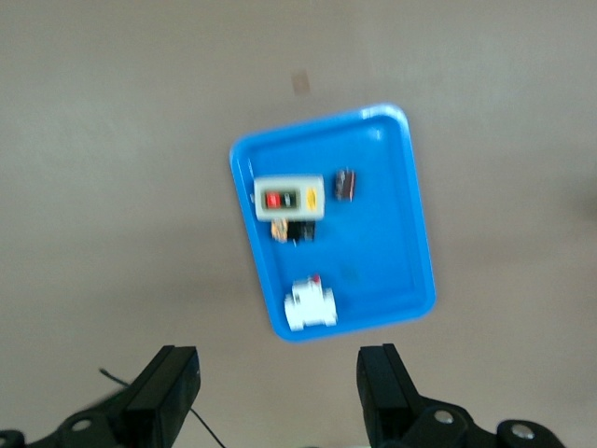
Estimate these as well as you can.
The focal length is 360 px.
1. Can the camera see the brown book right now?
no
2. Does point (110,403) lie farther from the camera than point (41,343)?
no
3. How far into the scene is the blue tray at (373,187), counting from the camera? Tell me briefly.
Close to 56.1 centimetres.
